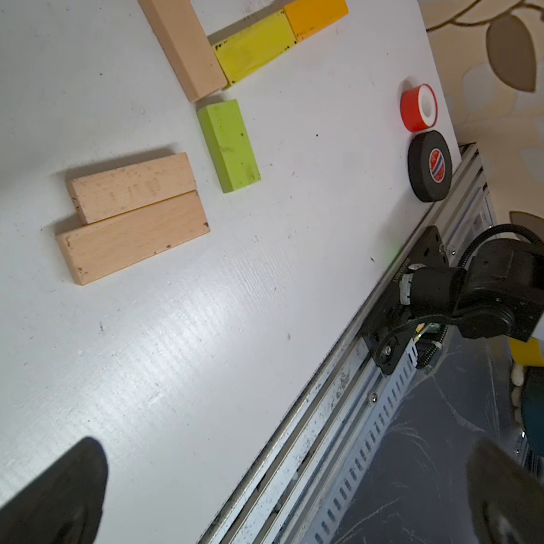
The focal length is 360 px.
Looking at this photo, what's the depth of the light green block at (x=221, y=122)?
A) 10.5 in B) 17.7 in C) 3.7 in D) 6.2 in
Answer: A
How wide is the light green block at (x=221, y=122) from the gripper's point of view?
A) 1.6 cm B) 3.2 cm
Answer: B
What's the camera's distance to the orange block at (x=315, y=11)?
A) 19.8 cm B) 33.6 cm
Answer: B
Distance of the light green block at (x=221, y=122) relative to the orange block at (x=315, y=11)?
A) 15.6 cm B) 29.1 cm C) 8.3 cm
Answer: A
